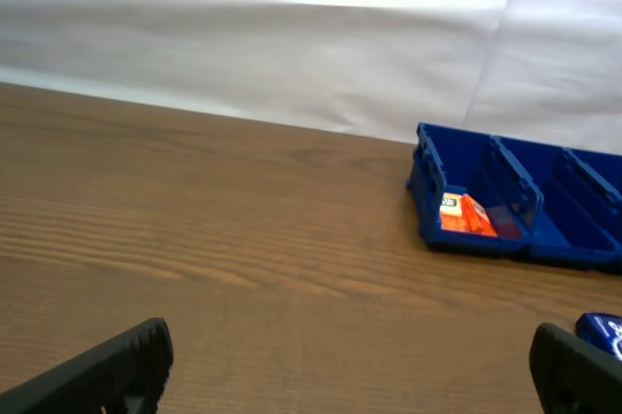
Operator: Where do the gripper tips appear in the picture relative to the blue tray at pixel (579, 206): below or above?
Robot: below
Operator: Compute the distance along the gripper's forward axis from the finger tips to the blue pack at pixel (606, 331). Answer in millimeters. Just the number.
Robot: 167
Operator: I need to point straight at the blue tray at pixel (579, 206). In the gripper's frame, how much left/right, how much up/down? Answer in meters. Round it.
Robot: right: 0.25, down: 0.12
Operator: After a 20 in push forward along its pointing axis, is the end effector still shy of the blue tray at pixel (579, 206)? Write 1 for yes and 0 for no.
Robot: 0
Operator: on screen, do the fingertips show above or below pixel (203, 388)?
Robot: above
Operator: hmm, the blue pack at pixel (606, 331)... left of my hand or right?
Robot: right
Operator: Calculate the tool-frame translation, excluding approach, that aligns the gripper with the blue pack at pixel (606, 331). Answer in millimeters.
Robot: right: 204, down: 150
